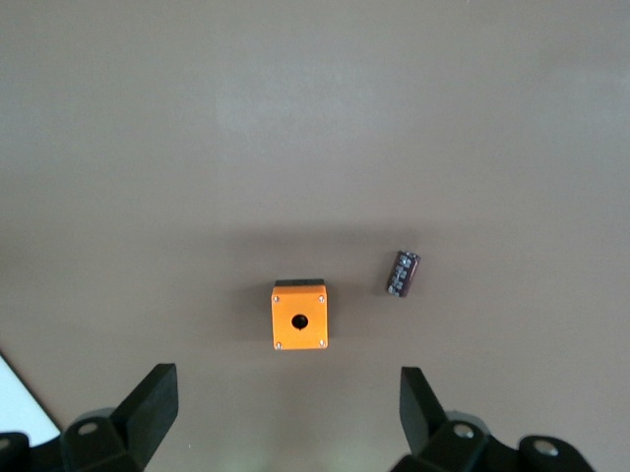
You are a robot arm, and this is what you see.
The camera sees the point at (x=478, y=298) at a depth of five hundred sixty-four millimetres.
Depth-wise, of the point at (x=515, y=43) and the point at (x=297, y=415), the nearer is the point at (x=515, y=43).
The 3D distance between the point at (x=405, y=320) and the point at (x=515, y=43) comes to four hundred five millimetres.
From the lens, the point at (x=405, y=320) is about five hundred sixty-eight millimetres away.
The point at (x=385, y=413) lies at roughly six hundred one millimetres from the camera.
From the lens, the point at (x=63, y=382) is about five hundred seventy-two millimetres away.
Between the point at (x=385, y=413) and the point at (x=63, y=382), the distance is four hundred ninety-seven millimetres.
